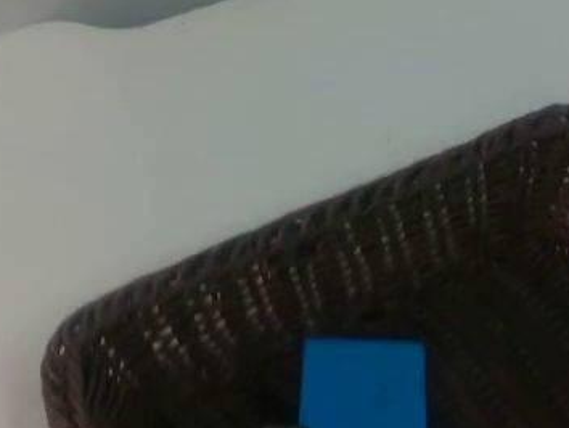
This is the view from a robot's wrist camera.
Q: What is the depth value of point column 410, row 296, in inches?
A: It's about 18.5 in away.
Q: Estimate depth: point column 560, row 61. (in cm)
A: I'd say 57.5 cm.
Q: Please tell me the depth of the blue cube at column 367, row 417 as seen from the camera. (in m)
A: Roughly 0.375 m.
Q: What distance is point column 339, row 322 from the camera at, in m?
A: 0.458 m or so.
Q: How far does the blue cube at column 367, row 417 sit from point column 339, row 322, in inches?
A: 3.4 in or so.
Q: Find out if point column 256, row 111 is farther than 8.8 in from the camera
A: yep
